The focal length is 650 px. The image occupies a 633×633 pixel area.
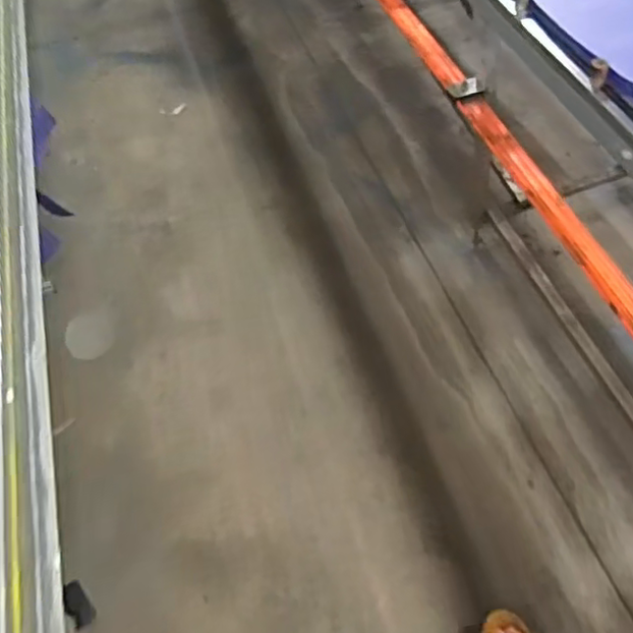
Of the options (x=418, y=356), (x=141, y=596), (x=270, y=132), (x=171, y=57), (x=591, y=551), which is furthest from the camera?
(x=171, y=57)

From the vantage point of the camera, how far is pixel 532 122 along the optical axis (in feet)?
5.81

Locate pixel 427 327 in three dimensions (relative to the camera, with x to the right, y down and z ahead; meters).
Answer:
(0.268, 0.020, 1.515)

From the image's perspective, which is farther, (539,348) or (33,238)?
(539,348)

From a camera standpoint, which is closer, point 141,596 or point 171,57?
point 141,596

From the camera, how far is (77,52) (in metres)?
2.14

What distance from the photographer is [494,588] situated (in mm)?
1208

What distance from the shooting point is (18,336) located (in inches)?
30.73

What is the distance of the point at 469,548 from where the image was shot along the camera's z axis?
1.26m

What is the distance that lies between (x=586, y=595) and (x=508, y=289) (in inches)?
26.45

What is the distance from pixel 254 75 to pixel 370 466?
1.32 meters

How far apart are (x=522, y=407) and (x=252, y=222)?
2.802ft

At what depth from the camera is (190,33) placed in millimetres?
2223

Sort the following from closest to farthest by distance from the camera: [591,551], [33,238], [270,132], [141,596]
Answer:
[33,238] < [591,551] < [141,596] < [270,132]

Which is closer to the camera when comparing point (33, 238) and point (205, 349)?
point (33, 238)

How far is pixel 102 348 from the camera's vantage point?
159.4 cm

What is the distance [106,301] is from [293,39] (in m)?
1.12

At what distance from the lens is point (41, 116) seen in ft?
4.65

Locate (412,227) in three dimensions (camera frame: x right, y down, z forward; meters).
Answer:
(0.267, -0.245, 1.727)

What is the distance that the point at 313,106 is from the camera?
6.425 ft

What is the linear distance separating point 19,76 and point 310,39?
1317 mm

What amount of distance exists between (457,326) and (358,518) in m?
0.47

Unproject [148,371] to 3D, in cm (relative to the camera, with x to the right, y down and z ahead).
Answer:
(-35.9, 11.2, 157.0)
